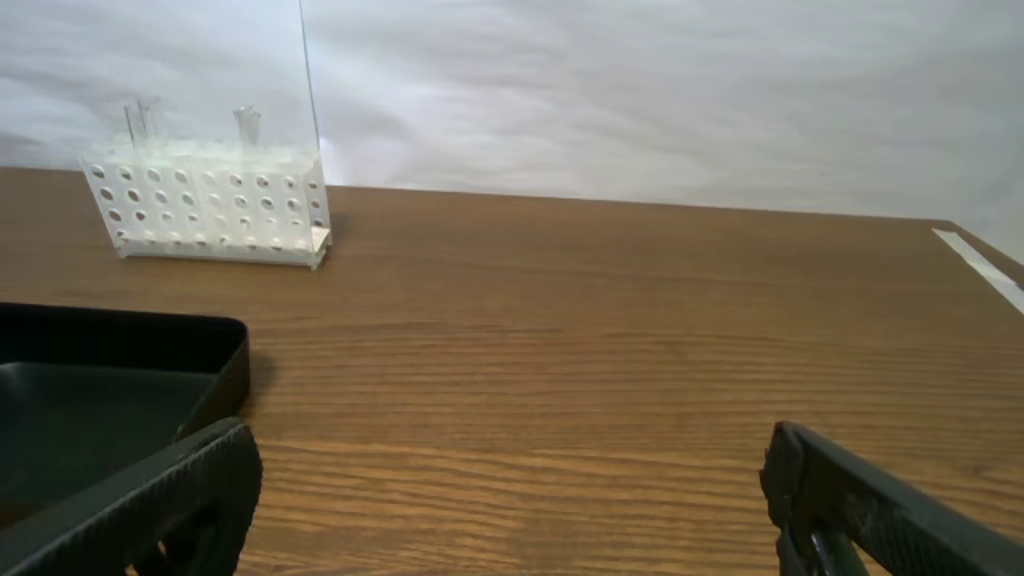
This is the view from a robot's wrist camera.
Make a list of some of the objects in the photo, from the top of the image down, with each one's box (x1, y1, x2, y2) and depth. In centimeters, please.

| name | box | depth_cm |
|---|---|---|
| white perforated rack | [80, 128, 331, 269] | 42.9 |
| black plastic bin | [0, 304, 250, 530] | 32.2 |

